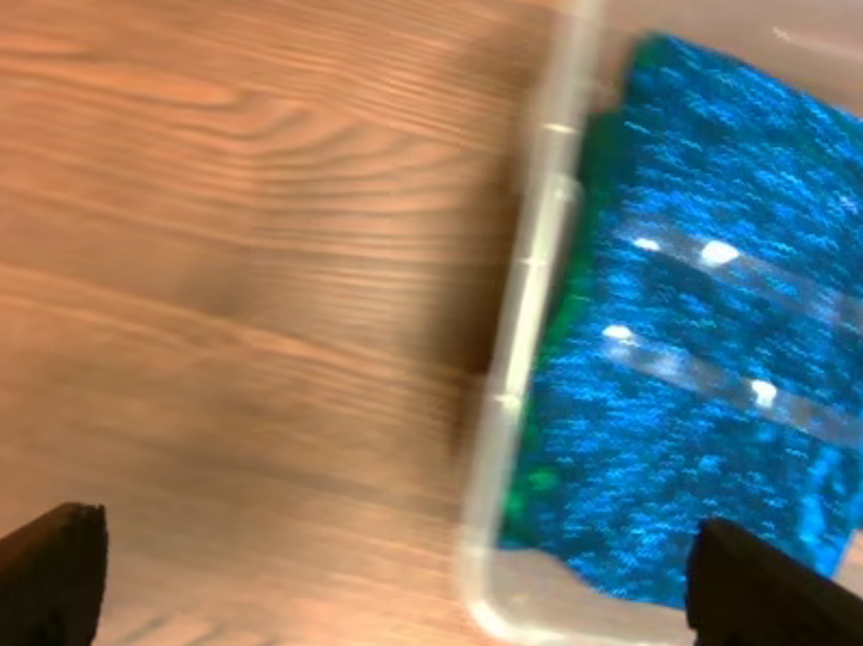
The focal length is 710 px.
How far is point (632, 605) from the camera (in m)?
0.280
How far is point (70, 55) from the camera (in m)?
0.379
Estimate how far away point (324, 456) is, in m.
0.382
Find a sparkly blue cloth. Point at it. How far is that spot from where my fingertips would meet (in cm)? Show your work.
Where the fingertips would meet: at (386, 546), depth ≈ 9.5 cm
Sparkly blue cloth: at (764, 293), depth ≈ 27.2 cm
Forward = object depth - fingertip depth = 27.2 - 9.5 = 17.7 cm
Right of the fingertips ≈ 14.5 cm
Down from the fingertips ≈ -3.5 cm
Total distance = √(forward² + right² + down²) = √(17.7² + 14.5² + (-3.5)²) = 23.1 cm
